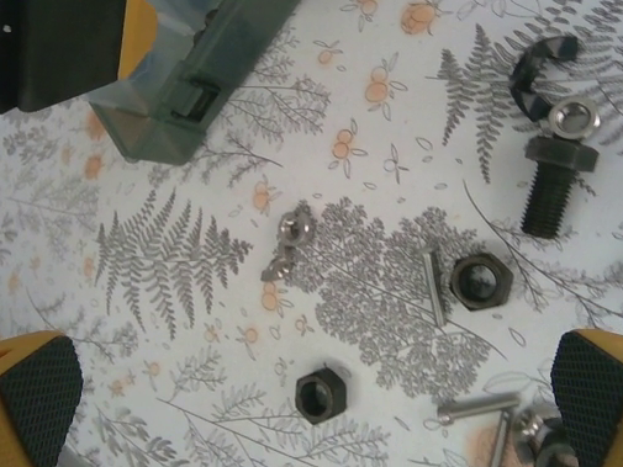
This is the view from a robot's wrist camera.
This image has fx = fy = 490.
Viewed in portrait after a clockwise quarter-turn, does the cloth near (165, 254) lie toward the bottom or top?
top

Would a sideways shift to the camera's left take the gripper toward or away from the black wing nut near (527, 77)?
away from

